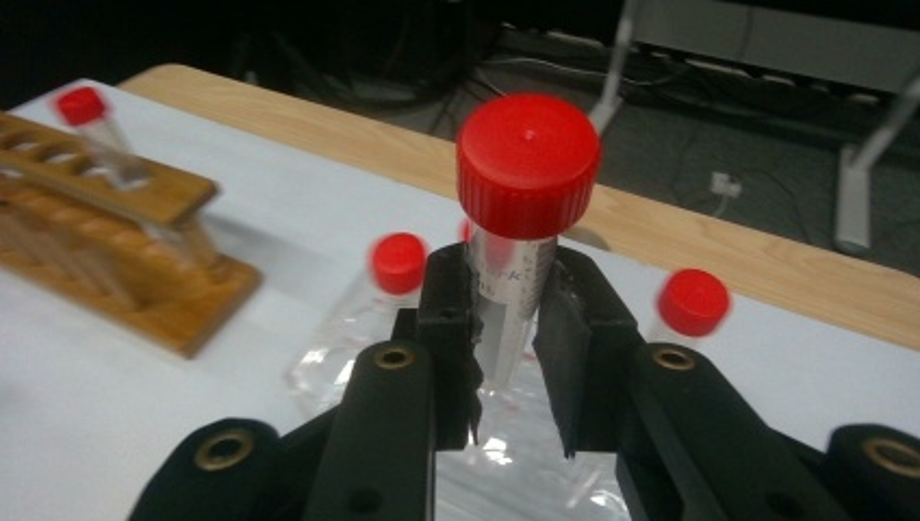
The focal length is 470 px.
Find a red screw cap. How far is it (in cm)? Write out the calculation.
Location: (398, 252)
Opposite edges: (398, 233), (398, 294)
Apparent size = 294 − 233 = 61 px
Real size ≈ 2.1 cm
Distance from the camera = focal length × real size ÷ apparent size = 470 × 2.1 ÷ 61 = 16.2 cm
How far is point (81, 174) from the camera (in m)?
0.266
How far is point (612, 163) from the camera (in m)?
1.432
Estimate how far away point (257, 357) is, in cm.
27.9
